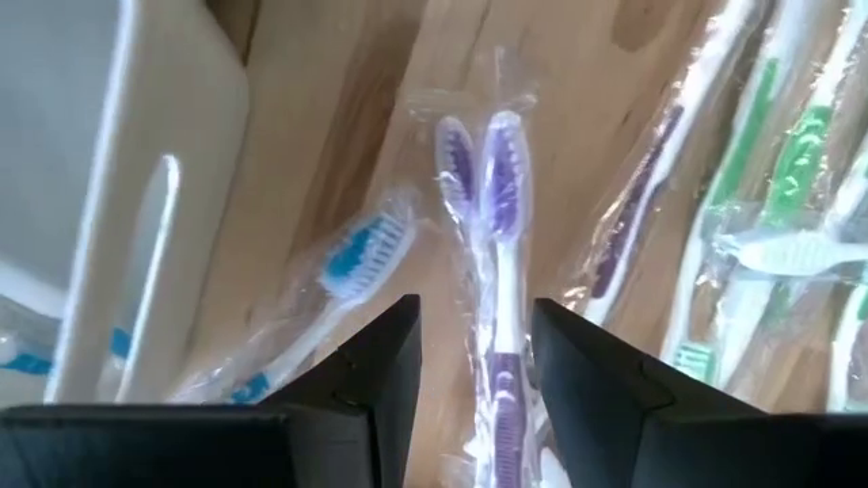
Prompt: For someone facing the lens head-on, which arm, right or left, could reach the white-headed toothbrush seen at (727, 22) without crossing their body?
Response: left

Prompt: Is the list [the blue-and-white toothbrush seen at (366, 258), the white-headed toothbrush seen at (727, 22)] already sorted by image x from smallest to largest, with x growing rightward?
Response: yes

